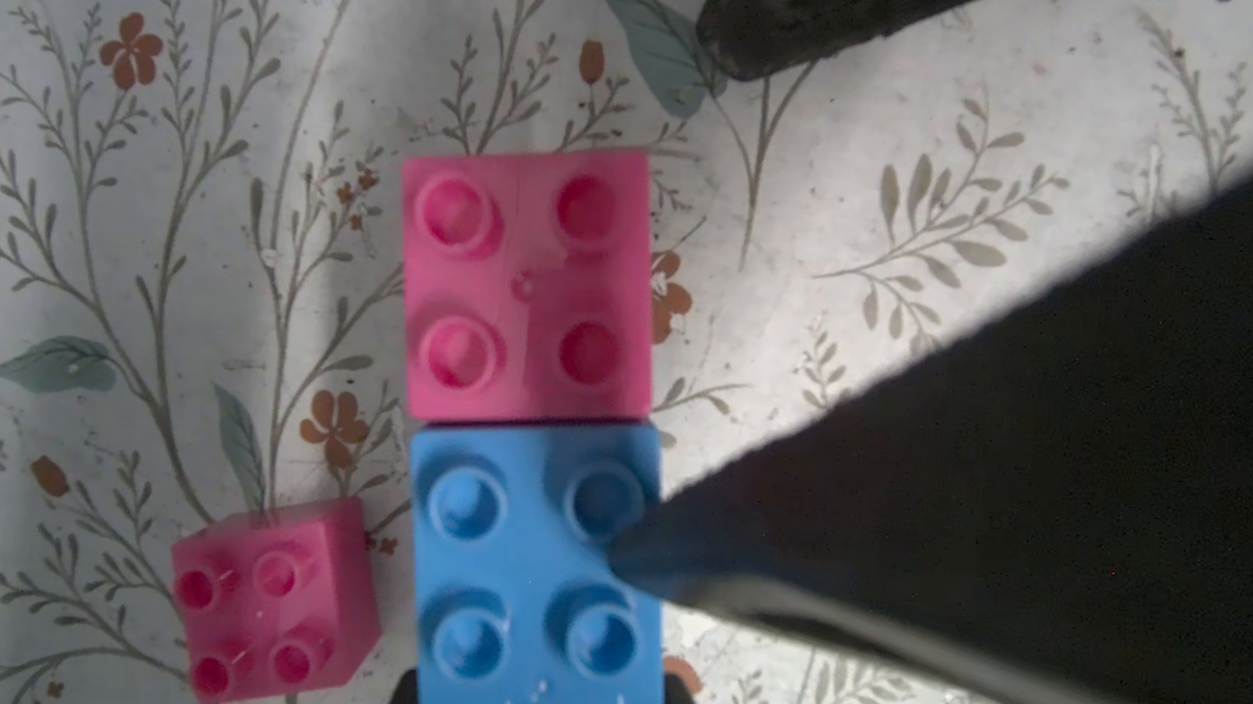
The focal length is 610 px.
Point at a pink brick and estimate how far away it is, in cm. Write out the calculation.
Location: (528, 232)
Edge pixels: (405, 288), (648, 285)
Size in pixels = sqrt((648 - 405)**2 + (288 - 285)**2) = 243 px
Actual size ~ 3.1 cm
Depth = focal length * actual size / size in pixels = 610 * 3.1 / 243 = 7.8 cm
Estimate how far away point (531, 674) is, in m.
0.077
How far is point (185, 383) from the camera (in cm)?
13.8
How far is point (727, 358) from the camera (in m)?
0.133
